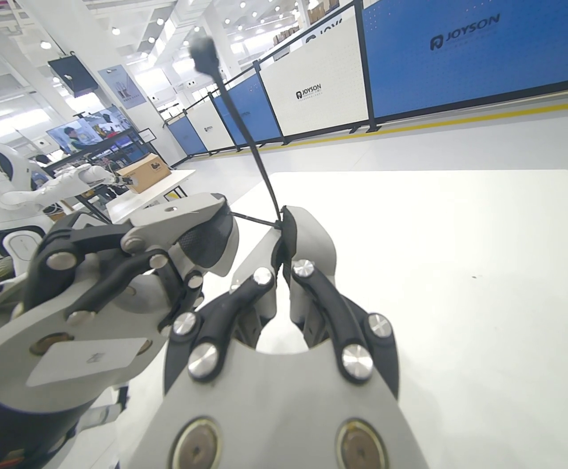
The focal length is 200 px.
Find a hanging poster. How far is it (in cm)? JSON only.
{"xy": [122, 87], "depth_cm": 414.0}
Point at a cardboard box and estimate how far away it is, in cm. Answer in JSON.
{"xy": [144, 172], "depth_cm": 144.5}
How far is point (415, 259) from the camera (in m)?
0.259
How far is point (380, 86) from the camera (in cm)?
197.4
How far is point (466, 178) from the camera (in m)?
0.326
